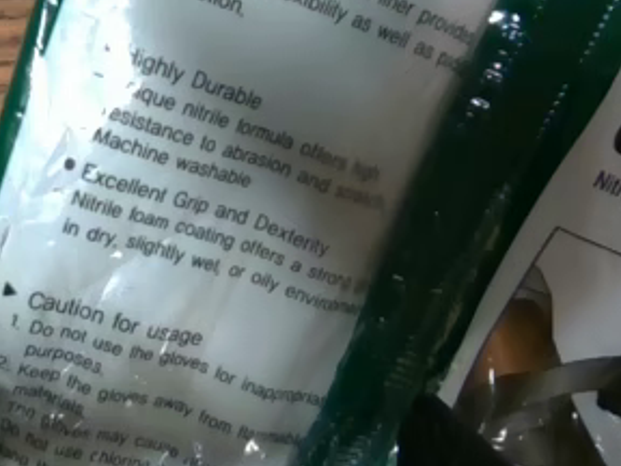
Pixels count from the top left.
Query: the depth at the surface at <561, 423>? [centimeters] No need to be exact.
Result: About 11 centimeters.
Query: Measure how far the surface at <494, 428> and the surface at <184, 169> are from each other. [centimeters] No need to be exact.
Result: About 6 centimeters.
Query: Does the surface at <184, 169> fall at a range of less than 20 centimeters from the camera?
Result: Yep.
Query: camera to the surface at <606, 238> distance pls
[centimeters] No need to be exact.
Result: About 10 centimeters.
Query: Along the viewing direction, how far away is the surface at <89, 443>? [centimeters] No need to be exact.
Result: About 9 centimeters.
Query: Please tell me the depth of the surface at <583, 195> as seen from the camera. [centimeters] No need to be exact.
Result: About 10 centimeters.
